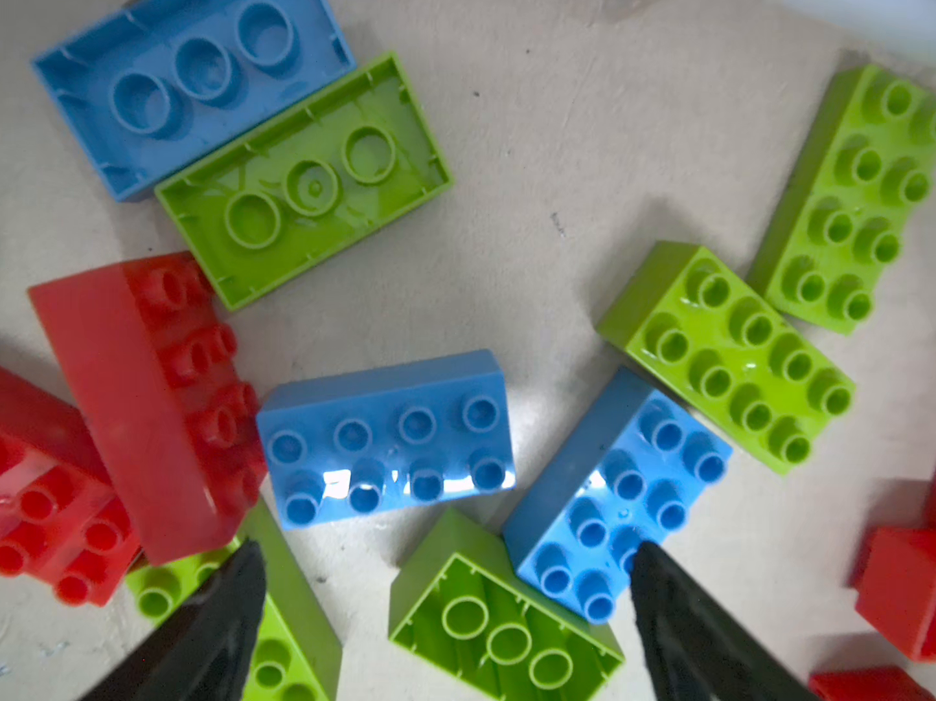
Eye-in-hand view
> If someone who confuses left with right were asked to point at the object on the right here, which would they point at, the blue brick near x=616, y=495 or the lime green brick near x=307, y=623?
The lime green brick.
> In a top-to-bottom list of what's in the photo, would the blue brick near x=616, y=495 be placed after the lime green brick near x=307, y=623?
No.
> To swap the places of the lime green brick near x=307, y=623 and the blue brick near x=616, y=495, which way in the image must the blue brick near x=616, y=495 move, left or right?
Left.
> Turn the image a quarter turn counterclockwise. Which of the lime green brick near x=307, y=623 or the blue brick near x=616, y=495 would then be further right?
The lime green brick.
